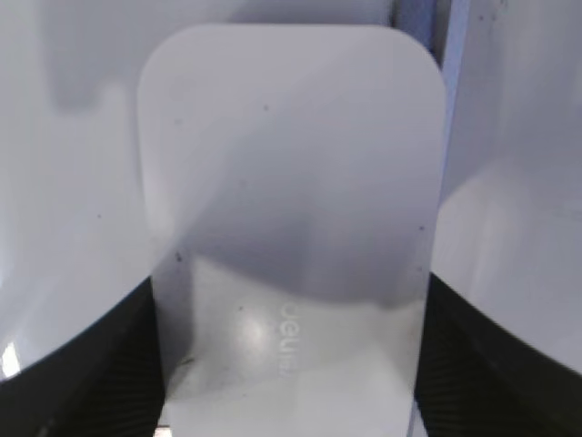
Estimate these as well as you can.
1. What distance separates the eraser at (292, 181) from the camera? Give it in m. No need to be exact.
0.09 m
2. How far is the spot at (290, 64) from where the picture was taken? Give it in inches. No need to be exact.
3 in
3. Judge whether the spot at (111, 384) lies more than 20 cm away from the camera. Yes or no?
No
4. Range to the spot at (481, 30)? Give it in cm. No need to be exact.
12 cm
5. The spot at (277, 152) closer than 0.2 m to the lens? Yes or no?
Yes
